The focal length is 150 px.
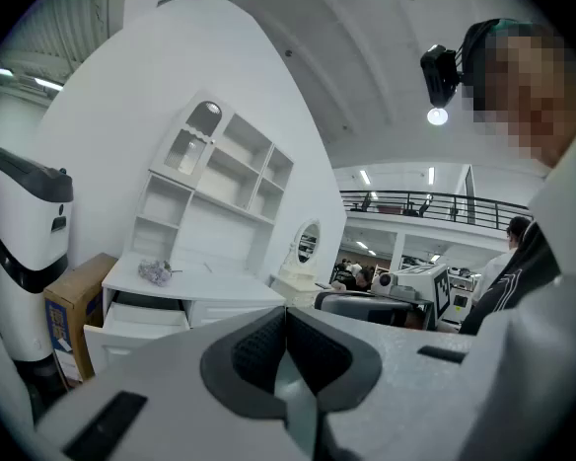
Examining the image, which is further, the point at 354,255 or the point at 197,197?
the point at 354,255

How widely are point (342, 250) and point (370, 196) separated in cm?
246.2

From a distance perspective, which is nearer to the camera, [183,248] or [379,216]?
[183,248]

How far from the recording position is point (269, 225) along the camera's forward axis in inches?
53.15

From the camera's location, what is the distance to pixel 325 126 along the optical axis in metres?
4.140

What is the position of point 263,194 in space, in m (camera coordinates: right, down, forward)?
(-0.240, -0.357, 1.457)

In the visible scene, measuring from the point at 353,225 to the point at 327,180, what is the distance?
10.177 feet

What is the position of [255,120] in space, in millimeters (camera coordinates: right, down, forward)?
(-307, -1087, 1270)

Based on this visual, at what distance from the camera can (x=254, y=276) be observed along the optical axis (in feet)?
4.231

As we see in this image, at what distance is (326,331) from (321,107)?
201.60 inches

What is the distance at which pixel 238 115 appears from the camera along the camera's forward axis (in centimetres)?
89.9

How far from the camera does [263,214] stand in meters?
1.422

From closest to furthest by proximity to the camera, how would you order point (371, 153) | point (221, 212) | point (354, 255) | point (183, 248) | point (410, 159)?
point (183, 248) < point (221, 212) < point (410, 159) < point (371, 153) < point (354, 255)

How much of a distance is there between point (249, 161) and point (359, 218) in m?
4.489

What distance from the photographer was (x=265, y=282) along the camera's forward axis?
164.7 centimetres

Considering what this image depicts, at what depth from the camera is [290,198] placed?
1758mm

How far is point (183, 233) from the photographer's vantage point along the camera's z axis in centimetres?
99.0

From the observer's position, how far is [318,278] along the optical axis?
2.476 metres

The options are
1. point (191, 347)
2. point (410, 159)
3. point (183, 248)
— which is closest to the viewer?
point (191, 347)

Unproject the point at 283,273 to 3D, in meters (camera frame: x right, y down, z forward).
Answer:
(-0.052, 0.523, 1.741)

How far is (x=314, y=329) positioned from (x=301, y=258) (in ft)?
6.739

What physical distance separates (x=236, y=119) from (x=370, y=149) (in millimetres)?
4595

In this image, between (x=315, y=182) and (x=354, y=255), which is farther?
(x=354, y=255)
